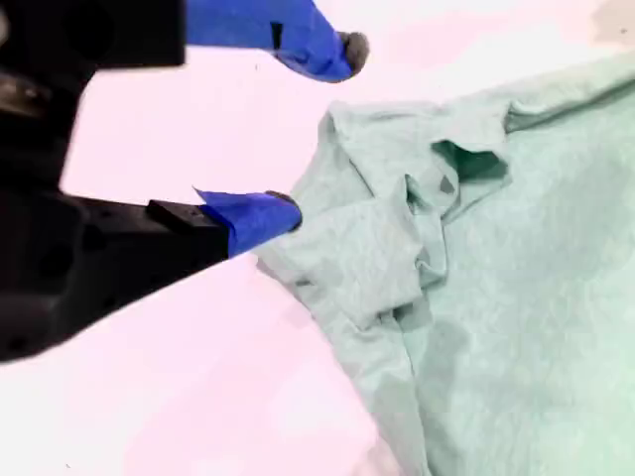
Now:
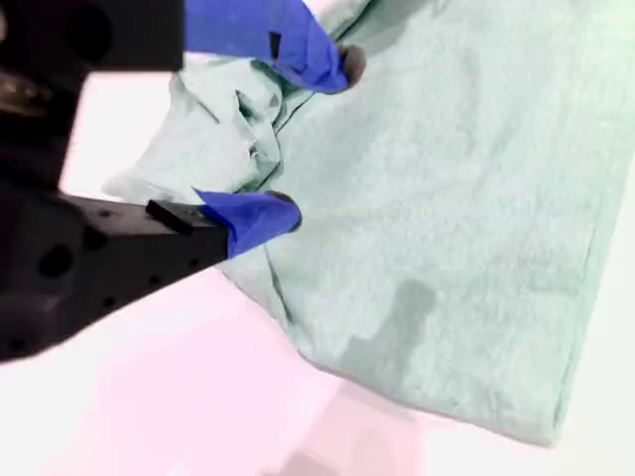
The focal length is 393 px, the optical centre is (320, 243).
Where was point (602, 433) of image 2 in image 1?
out of view
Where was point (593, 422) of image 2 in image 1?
out of view
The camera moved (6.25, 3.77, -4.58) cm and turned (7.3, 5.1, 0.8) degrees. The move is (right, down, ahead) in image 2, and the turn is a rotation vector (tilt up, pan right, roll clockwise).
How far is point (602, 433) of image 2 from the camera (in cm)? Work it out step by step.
Match in image 1: out of view, so can't triangulate
Depth by eye ~ 10.1 cm
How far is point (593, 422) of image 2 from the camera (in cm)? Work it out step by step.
Match in image 1: out of view, so can't triangulate
Depth by eye ~ 10.3 cm
